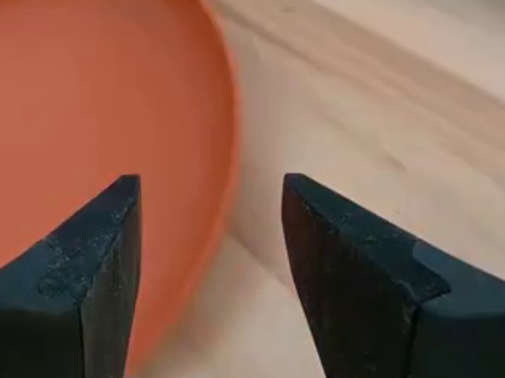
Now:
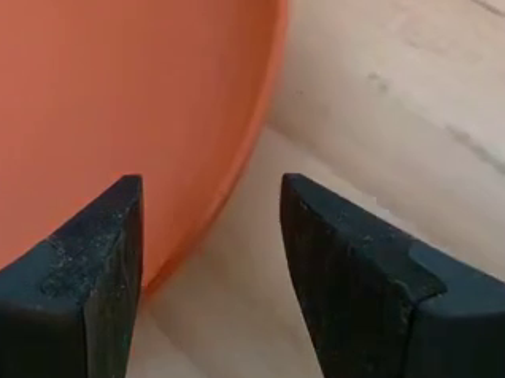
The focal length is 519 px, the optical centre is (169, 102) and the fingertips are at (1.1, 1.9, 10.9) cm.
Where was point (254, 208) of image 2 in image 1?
[220, 300]
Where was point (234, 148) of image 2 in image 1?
[204, 239]
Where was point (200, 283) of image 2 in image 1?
[177, 355]
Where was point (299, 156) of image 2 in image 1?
[253, 264]
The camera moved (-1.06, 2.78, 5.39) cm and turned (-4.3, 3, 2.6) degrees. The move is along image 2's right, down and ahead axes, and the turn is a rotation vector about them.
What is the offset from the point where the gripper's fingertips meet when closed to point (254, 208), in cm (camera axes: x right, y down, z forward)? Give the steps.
Same point in image 1: (220, 300)
Lens distortion: small
Without the rotation = (220, 300) rotated by (4.3, -3, -2.6) degrees = (200, 254)
Parallax in x = 200 - 254 = -54 px
Pixels from centre = 200 - 169 = 31 px
Depth = (focal length · move right - pixels from centre · move ahead) / parallax = (519 · (-1.06) - 31 · 5.39) / (-54) = (-550.14 - 167.09) / (-54) = -717.23 / (-54) = 13.3 cm
Right of the camera = (x - centre x) · depth / focal length = (254 - 169) · 13.3 / 519 = 2.2 cm
Down from the camera = (y - centre y) · depth / focal length = (208 - 102) · 13.3 / 519 = 2.7 cm
From the fingertips = (right, down, depth) - fingertips = (2.2, 2.7, 13.3) - (1.1, 1.9, 10.9) = (1.1, 0.8, 2.4) cm
Between the fingers? no
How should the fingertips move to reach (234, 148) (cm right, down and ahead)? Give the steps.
Same point in image 1: (204, 239)
Lens distortion: small
Without the rotation = (204, 239) rotated by (4.3, -3, -2.6) degrees = (182, 197)
Parallax in x = 182 - 234 = -52 px
Pixels from centre = 182 - 169 = 13 px
Depth = (focal length · move right - pixels from centre · move ahead) / parallax = (519 · (-1.06) - 13 · 5.39) / (-52) = (-550.14 - 70.07) / (-52) = -620.21 / (-52) = 11.9 cm
Right of the camera = (x - centre x) · depth / focal length = (234 - 169) · 11.9 / 519 = 1.5 cm
Down from the camera = (y - centre y) · depth / focal length = (148 - 102) · 11.9 / 519 = 1.1 cm
From the fingertips = (right, down, depth) - fingertips = (1.5, 1.1, 11.9) - (1.1, 1.9, 10.9) = (0.4, -0.8, 1.0) cm
Between the fingers? maybe
